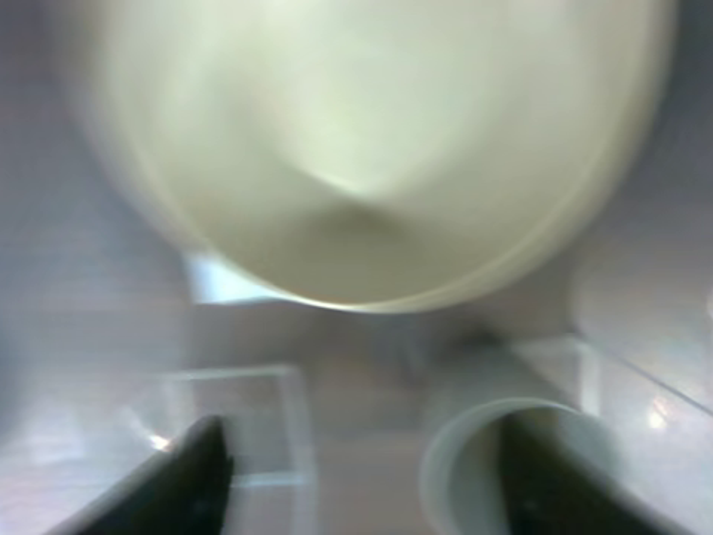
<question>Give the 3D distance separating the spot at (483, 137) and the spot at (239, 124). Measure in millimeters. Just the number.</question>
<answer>114</answer>
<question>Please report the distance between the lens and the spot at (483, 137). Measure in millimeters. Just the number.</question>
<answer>223</answer>
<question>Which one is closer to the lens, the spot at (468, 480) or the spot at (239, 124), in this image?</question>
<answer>spot at (239, 124)</answer>
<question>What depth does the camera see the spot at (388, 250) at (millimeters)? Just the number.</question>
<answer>229</answer>
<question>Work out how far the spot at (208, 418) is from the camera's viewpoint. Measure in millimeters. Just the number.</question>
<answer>296</answer>
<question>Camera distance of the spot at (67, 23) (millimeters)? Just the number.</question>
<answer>251</answer>
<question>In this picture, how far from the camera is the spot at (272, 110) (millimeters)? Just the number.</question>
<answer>231</answer>
